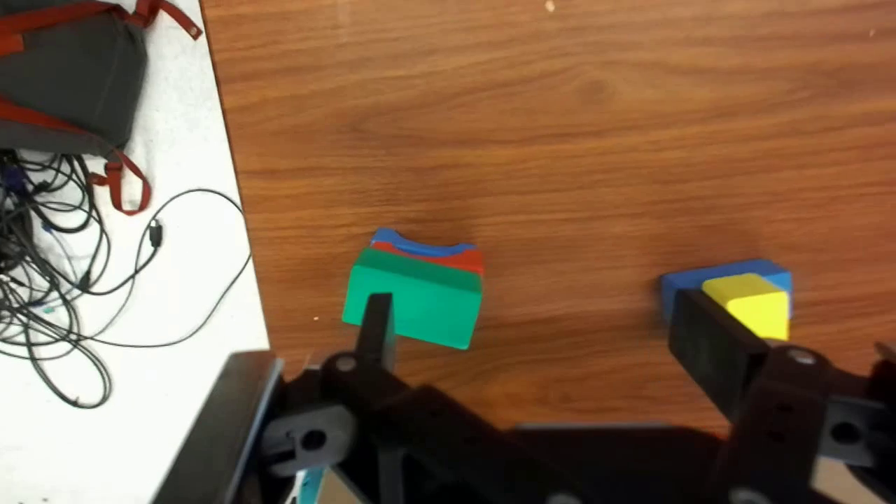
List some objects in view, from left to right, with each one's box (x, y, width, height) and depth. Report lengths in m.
- gray backpack: [0, 0, 202, 215], 0.853 m
- black cable: [0, 150, 251, 259], 1.115 m
- green block: [342, 248, 140, 101], 0.229 m
- blue block: [370, 227, 106, 30], 0.292 m
- red block: [371, 241, 113, 36], 0.266 m
- yellow block: [702, 273, 87, 68], 0.253 m

